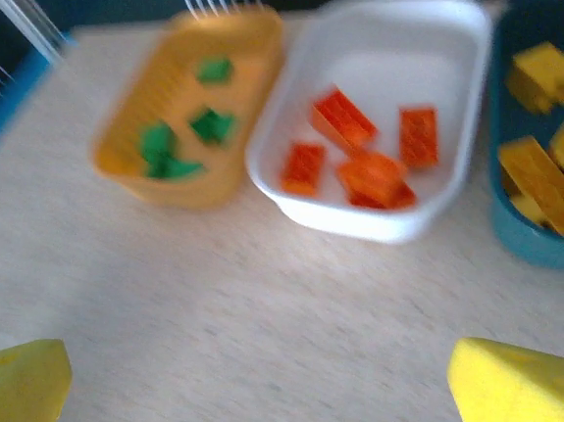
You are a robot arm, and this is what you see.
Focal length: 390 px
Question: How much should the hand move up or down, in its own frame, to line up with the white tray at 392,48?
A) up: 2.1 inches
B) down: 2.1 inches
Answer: A

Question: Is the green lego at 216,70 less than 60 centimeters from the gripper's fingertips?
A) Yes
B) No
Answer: A

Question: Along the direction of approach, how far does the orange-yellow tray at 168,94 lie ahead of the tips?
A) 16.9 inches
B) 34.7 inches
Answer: A

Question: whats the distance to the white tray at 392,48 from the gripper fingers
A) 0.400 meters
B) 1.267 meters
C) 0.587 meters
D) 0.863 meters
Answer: A

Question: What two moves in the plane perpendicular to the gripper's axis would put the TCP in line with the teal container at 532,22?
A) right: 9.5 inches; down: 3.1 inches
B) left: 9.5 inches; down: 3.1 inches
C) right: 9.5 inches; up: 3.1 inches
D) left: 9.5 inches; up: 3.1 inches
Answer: C

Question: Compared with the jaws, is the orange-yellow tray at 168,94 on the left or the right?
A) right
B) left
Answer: B

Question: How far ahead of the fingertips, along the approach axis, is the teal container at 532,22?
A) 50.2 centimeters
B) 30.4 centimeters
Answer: B

